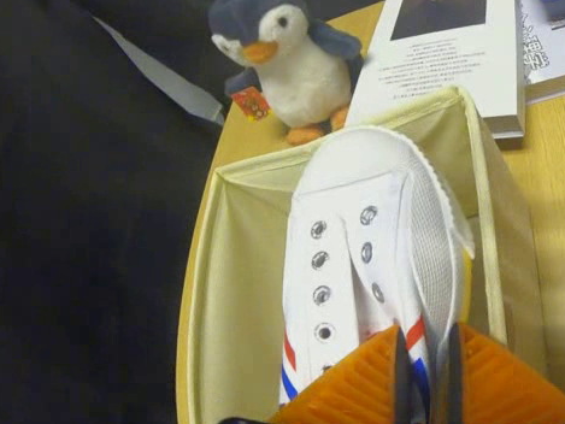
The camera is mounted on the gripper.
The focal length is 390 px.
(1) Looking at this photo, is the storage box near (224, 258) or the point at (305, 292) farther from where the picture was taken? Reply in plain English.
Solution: Probably the storage box near (224, 258).
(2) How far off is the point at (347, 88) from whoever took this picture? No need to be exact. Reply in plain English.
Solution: I'd estimate 431 mm.
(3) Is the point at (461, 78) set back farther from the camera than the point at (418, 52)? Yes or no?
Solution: No
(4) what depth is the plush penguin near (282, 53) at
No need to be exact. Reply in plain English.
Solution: I'd estimate 379 mm.
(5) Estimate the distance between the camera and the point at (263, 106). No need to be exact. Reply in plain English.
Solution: Its depth is about 491 mm.
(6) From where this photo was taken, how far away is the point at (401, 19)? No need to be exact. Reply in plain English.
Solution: It's 390 mm away.
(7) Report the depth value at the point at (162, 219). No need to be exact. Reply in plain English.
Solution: About 965 mm from the camera.
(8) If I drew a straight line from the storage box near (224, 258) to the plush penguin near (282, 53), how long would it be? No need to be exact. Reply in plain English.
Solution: Roughly 242 mm in a straight line.
